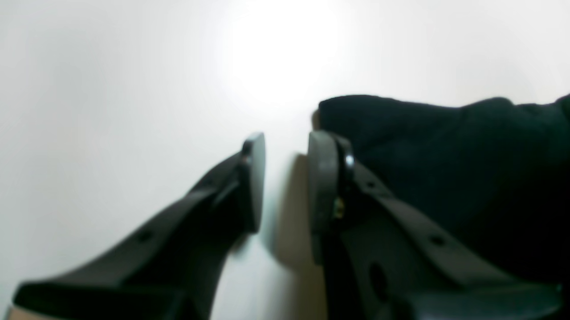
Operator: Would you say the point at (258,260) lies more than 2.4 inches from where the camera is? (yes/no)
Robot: yes
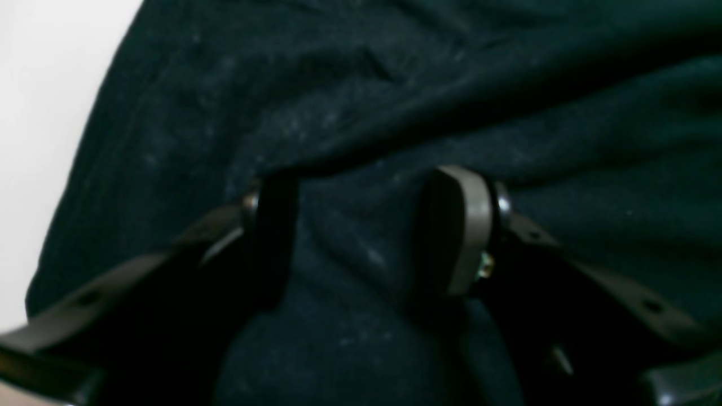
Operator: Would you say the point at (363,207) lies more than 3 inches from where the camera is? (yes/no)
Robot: yes
